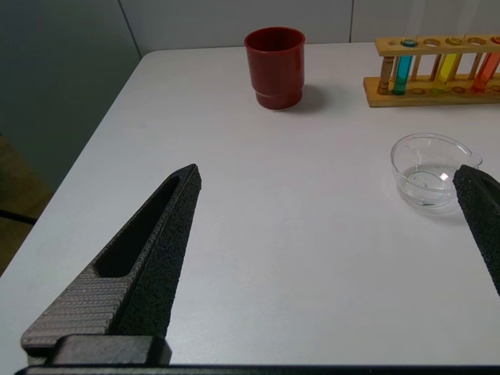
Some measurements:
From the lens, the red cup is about 48.8 centimeters away.
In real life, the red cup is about 11.6 centimeters long.
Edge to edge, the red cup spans 7.3 centimeters.
